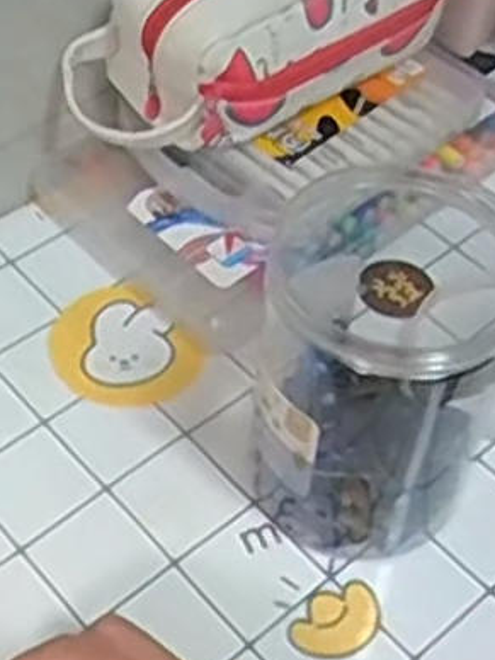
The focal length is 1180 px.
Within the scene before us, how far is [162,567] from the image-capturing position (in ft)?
1.745

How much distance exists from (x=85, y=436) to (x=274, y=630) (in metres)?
0.132

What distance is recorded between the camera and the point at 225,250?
0.623 m

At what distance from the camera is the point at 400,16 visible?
642mm

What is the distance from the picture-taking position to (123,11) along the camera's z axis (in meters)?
0.606

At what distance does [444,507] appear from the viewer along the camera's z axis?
0.560 m

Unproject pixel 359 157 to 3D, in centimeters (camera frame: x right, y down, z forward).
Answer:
(6.0, -9.3, 64.0)

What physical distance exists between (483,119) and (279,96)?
0.156 metres

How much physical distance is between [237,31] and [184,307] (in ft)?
0.465

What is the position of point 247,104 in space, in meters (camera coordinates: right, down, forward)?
(0.000, -0.116, 0.604)

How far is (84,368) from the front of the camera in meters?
0.600

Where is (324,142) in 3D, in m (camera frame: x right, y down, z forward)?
(0.042, -0.103, 0.649)

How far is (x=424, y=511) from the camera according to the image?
1.823ft

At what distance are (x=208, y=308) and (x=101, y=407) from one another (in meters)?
0.074

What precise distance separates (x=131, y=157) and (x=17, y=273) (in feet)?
0.293

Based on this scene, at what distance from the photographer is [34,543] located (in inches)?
21.05

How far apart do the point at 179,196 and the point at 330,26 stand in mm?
120

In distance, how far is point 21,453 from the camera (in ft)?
1.856
